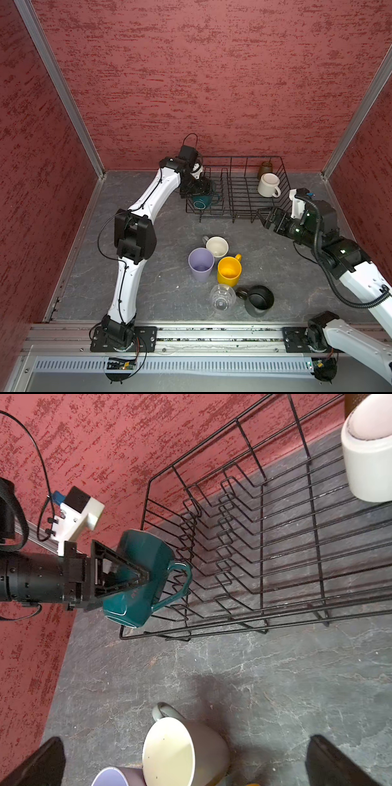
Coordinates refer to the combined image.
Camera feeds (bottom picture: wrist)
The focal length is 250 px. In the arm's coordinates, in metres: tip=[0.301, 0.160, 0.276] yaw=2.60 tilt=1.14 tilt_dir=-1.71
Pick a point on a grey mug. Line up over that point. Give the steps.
Grey mug: at (177, 758)
Going straight down, the gripper lands at: (339, 756)
Offset right in the picture ≈ -0.188 m
Offset up in the picture ≈ 0.000 m
Picture right, in the arm's axes = (cos(yaw), sin(yaw)) = (cos(2.60), sin(2.60)) = (-0.857, 0.516)
Picture up, in the arm's axes = (-sin(yaw), cos(yaw)) = (-0.516, -0.857)
Move = offset right × picture right + offset up × picture up = -0.188 × (-0.857, 0.516) + 0.000 × (-0.516, -0.857) = (0.161, -0.097) m
Target = tip + move = (0.301, 0.160) + (0.161, -0.097) = (0.462, 0.063) m
Length of the move = √(0.161² + (-0.097)²) = 0.188 m
Lined up to begin with (within 0.02 m)? 0.188 ≥ 0.02, so no
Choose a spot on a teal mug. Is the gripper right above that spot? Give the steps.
Teal mug: at (153, 554)
Going straight down, the gripper lands at: (339, 756)
Offset right in the picture ≈ -0.121 m
Offset up in the picture ≈ 0.221 m
Picture right, in the arm's axes = (cos(yaw), sin(yaw)) = (cos(2.60), sin(2.60)) = (-0.857, 0.516)
Picture up, in the arm's axes = (-sin(yaw), cos(yaw)) = (-0.516, -0.857)
Move = offset right × picture right + offset up × picture up = -0.121 × (-0.857, 0.516) + 0.221 × (-0.516, -0.857) = (-0.010, -0.252) m
Target = tip + move = (0.301, 0.160) + (-0.010, -0.252) = (0.291, -0.092) m
Length of the move = √((-0.010)² + (-0.252)²) = 0.252 m
Lined up (within 0.02 m)? 0.252 ≥ 0.02, so no
